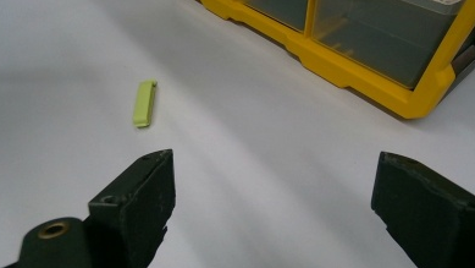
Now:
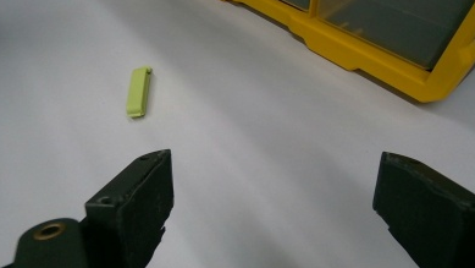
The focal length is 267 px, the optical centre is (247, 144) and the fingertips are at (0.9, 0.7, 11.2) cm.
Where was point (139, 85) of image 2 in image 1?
[145, 97]
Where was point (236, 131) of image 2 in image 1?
[235, 141]
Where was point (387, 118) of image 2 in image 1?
[375, 132]
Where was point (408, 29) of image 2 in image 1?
[393, 52]
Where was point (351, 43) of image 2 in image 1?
[341, 63]
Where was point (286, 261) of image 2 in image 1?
[281, 260]
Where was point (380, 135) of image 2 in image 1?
[368, 147]
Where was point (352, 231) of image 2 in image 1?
[347, 233]
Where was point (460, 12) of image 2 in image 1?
[436, 40]
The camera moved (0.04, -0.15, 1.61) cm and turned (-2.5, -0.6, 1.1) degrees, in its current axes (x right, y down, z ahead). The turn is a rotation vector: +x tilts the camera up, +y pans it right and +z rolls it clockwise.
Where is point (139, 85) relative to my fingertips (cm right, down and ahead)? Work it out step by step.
Same point in image 1: (145, 97)
Lens distortion: small
Without the rotation = (145, 97) rotated by (2.5, 0.6, -1.1) degrees = (146, 87)
Disparity in x = 146 - 139 = 7 px, too small to triangulate
Depth: about 23.8 cm
Right of the camera = (x - centre x) * depth / focal length = (139 - 247) * 23.8 / 267 = -9.6 cm
Down from the camera = (y - centre y) * depth / focal length = (85 - 144) * 23.8 / 267 = -5.3 cm
Offset = (right, down, depth) - fingertips = (-9.6, -5.3, 23.8) - (0.9, 0.7, 11.2) = (-10.5, -6.0, 12.6) cm
Between the fingers? no
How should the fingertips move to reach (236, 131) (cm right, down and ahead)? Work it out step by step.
Same point in image 1: (235, 141)
Lens distortion: small
Without the rotation = (235, 141) rotated by (2.5, 0.6, -1.1) degrees = (238, 130)
Disparity in x = 238 - 236 = 2 px, too small to triangulate
Depth: about 21.1 cm
Right of the camera = (x - centre x) * depth / focal length = (236 - 247) * 21.1 / 267 = -0.9 cm
Down from the camera = (y - centre y) * depth / focal length = (131 - 144) * 21.1 / 267 = -1.0 cm
Offset = (right, down, depth) - fingertips = (-0.9, -1.0, 21.1) - (0.9, 0.7, 11.2) = (-1.8, -1.7, 9.9) cm
Between the fingers? no
